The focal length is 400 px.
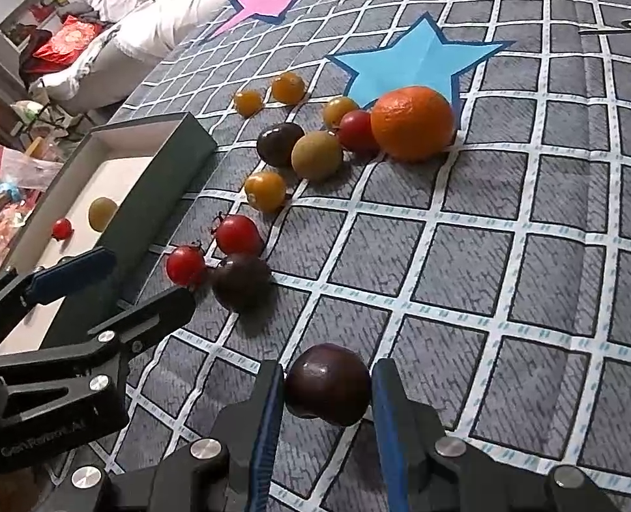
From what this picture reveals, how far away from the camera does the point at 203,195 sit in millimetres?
251

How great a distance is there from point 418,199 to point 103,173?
1.080 ft

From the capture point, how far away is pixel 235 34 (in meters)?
0.417

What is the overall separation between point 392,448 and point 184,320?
0.392ft

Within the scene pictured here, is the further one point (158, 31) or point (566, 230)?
point (158, 31)

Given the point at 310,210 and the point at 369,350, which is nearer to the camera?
the point at 369,350

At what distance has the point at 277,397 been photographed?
0.106m

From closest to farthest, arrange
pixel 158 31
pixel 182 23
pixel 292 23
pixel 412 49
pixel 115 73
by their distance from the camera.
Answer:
pixel 412 49
pixel 292 23
pixel 182 23
pixel 158 31
pixel 115 73

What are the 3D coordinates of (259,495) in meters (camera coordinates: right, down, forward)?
(-0.012, 0.049, 0.072)

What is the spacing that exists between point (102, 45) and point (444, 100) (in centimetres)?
216.3

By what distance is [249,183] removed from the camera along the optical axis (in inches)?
8.18

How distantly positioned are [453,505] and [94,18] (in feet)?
10.136

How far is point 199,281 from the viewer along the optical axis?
21.2 cm

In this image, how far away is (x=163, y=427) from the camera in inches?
6.85

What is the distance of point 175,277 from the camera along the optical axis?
20.4 cm

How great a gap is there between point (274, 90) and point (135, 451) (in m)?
0.241

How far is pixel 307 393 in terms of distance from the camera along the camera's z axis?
12.1cm

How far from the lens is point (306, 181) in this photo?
21.9cm

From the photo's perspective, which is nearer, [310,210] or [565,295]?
[565,295]

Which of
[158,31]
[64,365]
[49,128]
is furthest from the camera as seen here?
[49,128]

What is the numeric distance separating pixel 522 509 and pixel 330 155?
0.570 ft

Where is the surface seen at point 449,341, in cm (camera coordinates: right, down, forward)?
(4.8, 3.1, 13.7)

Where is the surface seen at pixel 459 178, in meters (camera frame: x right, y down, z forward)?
(0.064, -0.035, 0.169)
